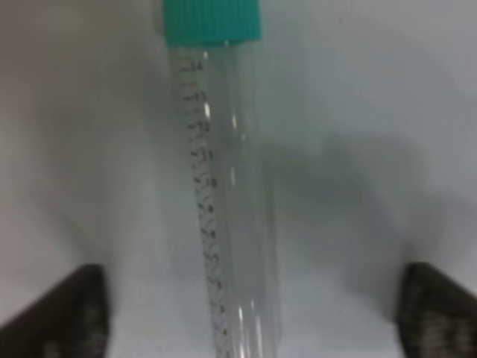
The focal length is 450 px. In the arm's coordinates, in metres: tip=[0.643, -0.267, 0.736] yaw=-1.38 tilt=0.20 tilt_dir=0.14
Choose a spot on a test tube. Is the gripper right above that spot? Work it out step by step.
Test tube: at (231, 187)
Spot straight below the gripper: (252, 283)
Error right in the image ≈ -0.006 m
Error up in the image ≈ 0.028 m
Image right, in the arm's axes = (cos(yaw), sin(yaw)) = (cos(-1.38), sin(-1.38)) = (0.190, -0.982)
Image up, in the arm's axes = (-sin(yaw), cos(yaw)) = (0.982, 0.190)
Move = error right × image right + error up × image up = -0.006 × (0.190, -0.982) + 0.028 × (0.982, 0.190) = (0.026, 0.011) m
New position = tip + move = (0.643, -0.267) + (0.026, 0.011) = (0.669, -0.256) m
Length of the move = √(0.026² + 0.011²) = 0.028 m
Lined up (within 0.02 m)? 0.028 ≥ 0.02, so no
